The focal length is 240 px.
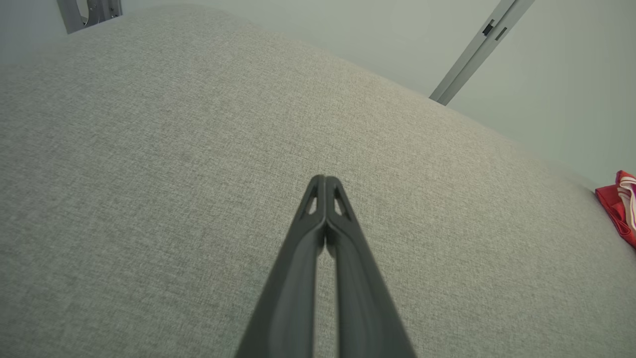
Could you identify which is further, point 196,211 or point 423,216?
point 423,216

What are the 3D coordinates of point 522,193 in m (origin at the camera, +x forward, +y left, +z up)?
(0.298, -0.259, -0.025)

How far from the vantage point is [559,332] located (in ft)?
0.619

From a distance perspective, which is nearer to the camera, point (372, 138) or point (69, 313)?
point (69, 313)

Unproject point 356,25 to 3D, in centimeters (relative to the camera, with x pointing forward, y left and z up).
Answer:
(60.3, -9.9, 37.3)

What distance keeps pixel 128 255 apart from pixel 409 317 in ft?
0.581

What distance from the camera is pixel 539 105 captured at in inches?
26.10

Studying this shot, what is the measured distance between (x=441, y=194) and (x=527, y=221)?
116 mm

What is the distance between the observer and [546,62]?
58.9 centimetres

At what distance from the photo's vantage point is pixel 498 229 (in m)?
0.238

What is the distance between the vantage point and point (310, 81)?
0.975 ft

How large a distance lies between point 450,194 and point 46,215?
312mm

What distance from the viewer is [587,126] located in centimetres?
67.0

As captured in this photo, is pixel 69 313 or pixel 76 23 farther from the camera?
pixel 76 23

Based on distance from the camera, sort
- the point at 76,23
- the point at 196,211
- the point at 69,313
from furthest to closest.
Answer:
the point at 76,23 → the point at 196,211 → the point at 69,313

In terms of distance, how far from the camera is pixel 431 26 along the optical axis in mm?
582

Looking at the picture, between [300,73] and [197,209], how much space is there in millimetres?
214

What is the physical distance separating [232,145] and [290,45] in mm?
225

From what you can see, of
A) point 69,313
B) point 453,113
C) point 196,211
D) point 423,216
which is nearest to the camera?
point 69,313

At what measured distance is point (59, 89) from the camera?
0.176 m

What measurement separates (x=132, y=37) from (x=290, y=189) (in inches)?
9.47

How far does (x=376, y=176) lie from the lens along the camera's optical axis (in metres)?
0.227

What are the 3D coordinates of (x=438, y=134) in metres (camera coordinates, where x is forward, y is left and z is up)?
(0.319, -0.161, 0.051)
